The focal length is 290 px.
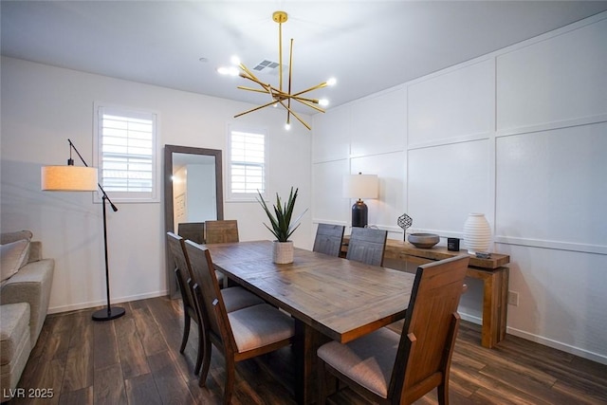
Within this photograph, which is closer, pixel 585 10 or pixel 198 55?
pixel 585 10

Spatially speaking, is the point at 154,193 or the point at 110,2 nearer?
the point at 110,2

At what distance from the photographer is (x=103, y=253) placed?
352cm

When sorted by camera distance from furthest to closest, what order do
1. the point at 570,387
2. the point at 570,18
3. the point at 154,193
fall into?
the point at 154,193 > the point at 570,18 > the point at 570,387

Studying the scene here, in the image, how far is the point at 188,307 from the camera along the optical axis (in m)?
2.33

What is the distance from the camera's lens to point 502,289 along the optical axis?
8.70ft

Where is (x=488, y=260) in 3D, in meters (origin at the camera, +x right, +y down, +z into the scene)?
(1.60, 0.50, 2.53)

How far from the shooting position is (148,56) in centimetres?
302

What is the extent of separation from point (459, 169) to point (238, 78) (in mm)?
2790

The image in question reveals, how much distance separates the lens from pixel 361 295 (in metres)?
1.61

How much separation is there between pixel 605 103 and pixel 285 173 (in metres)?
3.80

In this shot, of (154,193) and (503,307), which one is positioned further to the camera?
(154,193)

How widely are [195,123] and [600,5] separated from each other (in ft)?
13.9

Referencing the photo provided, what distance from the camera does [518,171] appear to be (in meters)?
2.75

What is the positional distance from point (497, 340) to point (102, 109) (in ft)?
15.9

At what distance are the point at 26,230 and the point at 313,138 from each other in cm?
405

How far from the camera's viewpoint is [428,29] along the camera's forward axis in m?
2.54

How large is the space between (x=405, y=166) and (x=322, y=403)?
2.88m

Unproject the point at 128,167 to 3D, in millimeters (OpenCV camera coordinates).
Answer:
(-2198, -441, 3676)

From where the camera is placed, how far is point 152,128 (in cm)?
382

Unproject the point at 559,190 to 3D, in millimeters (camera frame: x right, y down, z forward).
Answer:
(2194, -106, 2512)

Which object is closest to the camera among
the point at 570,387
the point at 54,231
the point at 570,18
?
the point at 570,387

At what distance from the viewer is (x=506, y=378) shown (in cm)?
208
